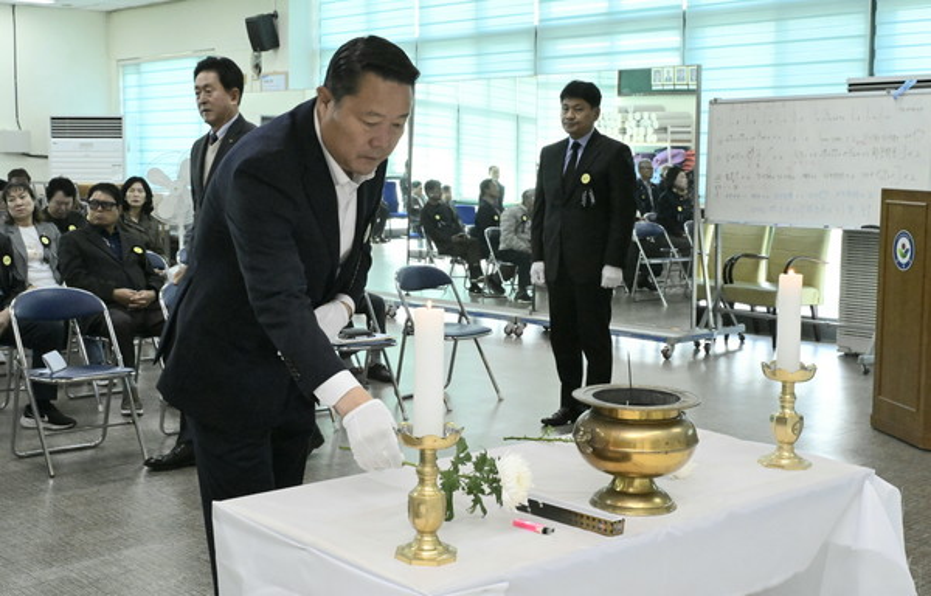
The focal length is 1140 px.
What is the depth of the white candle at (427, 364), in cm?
153.7
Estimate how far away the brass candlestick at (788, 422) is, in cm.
215.6
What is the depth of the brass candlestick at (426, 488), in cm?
154.5
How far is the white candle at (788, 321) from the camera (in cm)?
218.6
